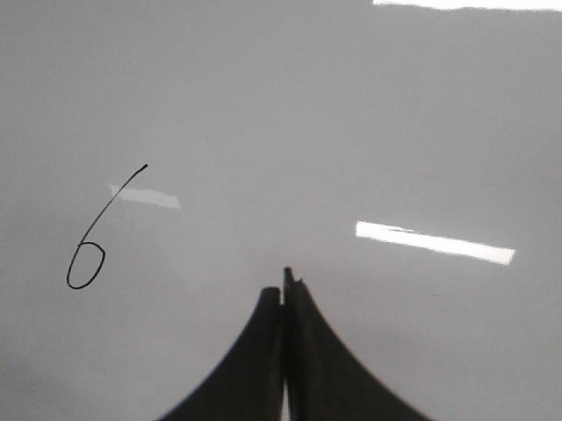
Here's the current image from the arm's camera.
Along the camera's depth axis, how much farther is the spot at pixel (282,266) than the spot at pixel (334,377)? Give it in centimeters. -> 31.6
i need the depth for the spot at pixel (99,60)
Give it in centimeters. -> 47.1
Tell me the distance from the camera to the spot at pixel (56,60). Give it in centimeters. -> 48.5
Check whether the distance from the camera to the spot at pixel (201,100) exceeds 60 cm. -> No
